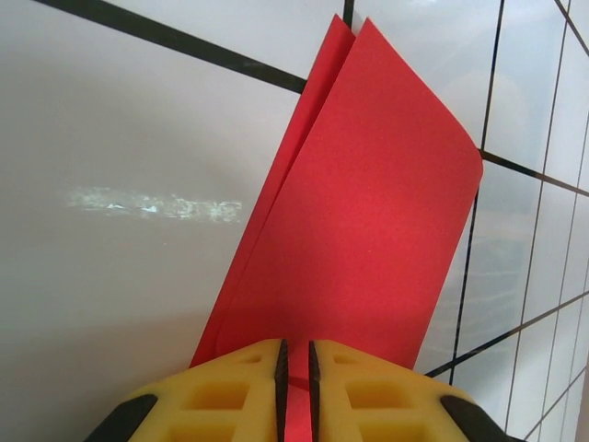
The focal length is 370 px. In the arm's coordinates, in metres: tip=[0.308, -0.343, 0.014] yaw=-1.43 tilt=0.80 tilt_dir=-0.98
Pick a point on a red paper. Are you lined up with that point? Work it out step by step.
Red paper: at (338, 40)
Going straight down, the gripper lands at: (284, 348)
Offset right in the picture ≈ 0.019 m
Offset up in the picture ≈ 0.082 m
Picture right, in the arm's axes = (cos(yaw), sin(yaw)) = (cos(-1.43), sin(-1.43)) = (0.140, -0.990)
Picture up, in the arm's axes = (-sin(yaw), cos(yaw)) = (0.990, 0.140)
Move = offset right · picture right + offset up · picture up = 0.019 · (0.140, -0.990) + 0.082 · (0.990, 0.140) = (0.084, -0.007) m
Goal = tip + move = (0.308, -0.343) + (0.084, -0.007) = (0.392, -0.350) m
Length of the move = √(0.084² + (-0.007)²) = 0.084 m
Lined up (within 0.02 m)? 0.084 ≥ 0.02, so no
